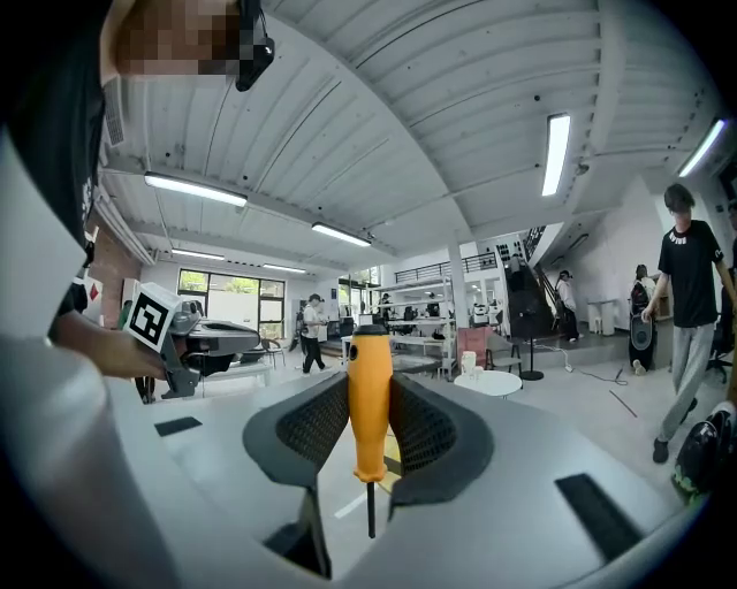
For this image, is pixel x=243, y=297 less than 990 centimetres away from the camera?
Yes

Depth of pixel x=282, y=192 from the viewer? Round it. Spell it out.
Two hundred seventeen centimetres

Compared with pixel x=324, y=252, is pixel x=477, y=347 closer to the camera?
Yes

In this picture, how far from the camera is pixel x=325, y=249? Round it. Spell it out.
Four hundred forty-four centimetres

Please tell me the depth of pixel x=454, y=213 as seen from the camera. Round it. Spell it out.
Two hundred eighty-three centimetres

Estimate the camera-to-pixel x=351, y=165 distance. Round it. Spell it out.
One hundred eighty centimetres

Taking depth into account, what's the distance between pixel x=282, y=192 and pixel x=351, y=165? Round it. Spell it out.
One hundred ten centimetres

